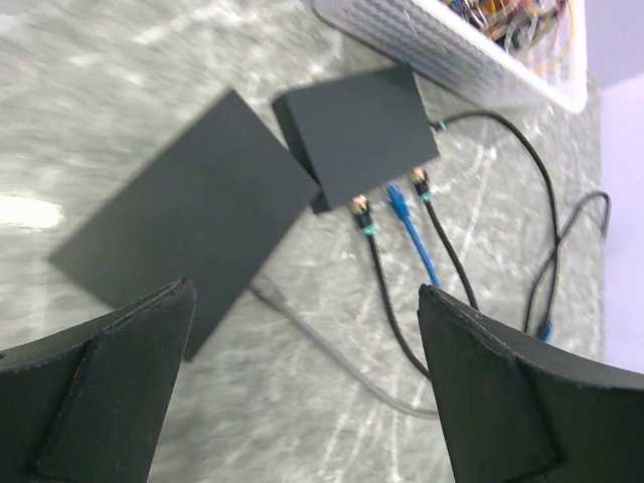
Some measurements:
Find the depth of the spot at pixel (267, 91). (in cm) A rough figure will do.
32 cm
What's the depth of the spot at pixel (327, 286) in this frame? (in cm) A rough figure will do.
34 cm
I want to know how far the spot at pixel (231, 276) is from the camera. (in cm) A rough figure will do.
26 cm
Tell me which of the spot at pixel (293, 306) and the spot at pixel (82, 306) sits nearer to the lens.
The spot at pixel (82, 306)
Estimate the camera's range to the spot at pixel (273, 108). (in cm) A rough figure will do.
32 cm
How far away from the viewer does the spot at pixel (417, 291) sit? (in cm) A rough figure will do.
40 cm
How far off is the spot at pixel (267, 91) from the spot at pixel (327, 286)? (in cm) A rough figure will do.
17 cm
